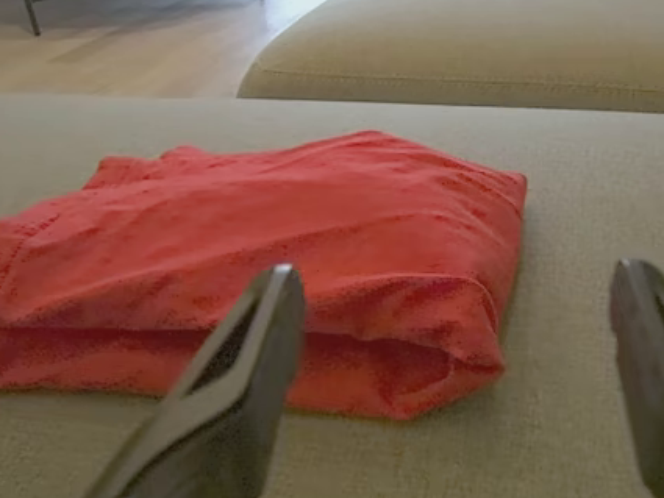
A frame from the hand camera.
Give the depth of the surface at <403, 308> relative to the camera. Roughly is fine.
approx. 275 mm
Give the depth of the surface at <469, 81> relative to the camera. Roughly is fine.
approx. 745 mm
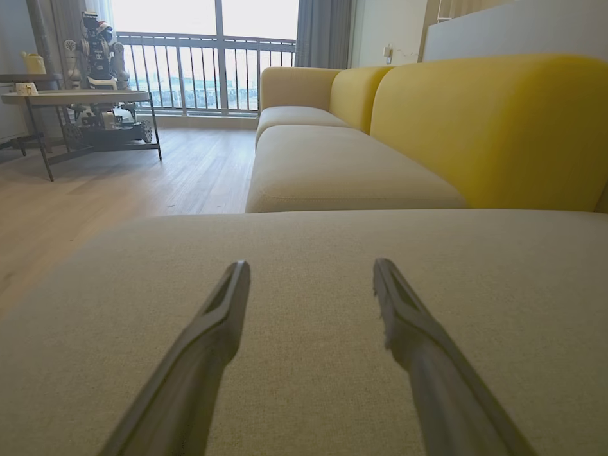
Give the depth of the surface at <124, 131> relative to the camera. Roughly is fine.
approx. 2407 mm
Give the depth of the surface at <177, 87> relative to the camera. Roughly is fine.
approx. 3362 mm
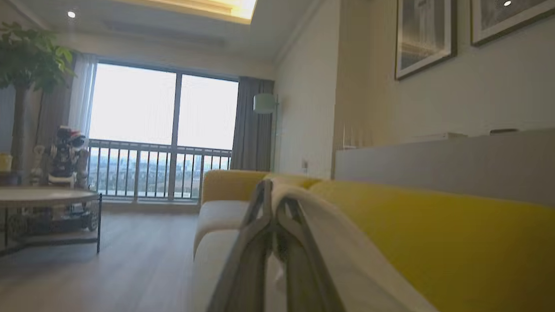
Give the depth of the round coffee table at <27, 196> relative to the camera. Roughly is fine.
approx. 1351 mm
Give the depth of the surface at <347, 60> relative to the camera. Roughly is fine.
approx. 1865 mm
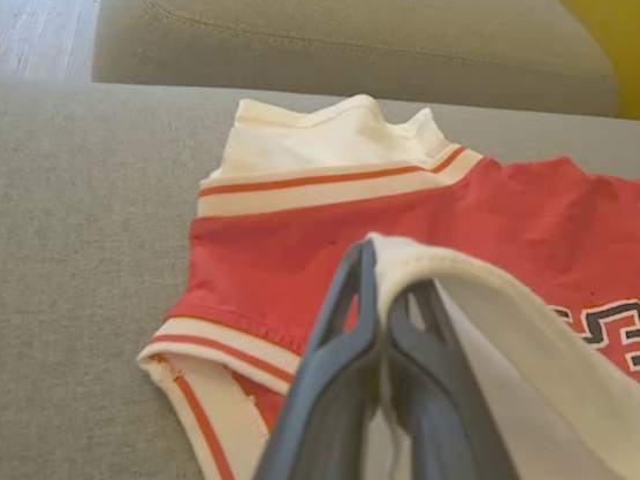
Give the depth of the surface at <196, 432> relative to the camera. Roughly is fine.
approx. 194 mm
Give the depth of the surface at <160, 437> relative to the camera. Roughly is fine.
approx. 193 mm
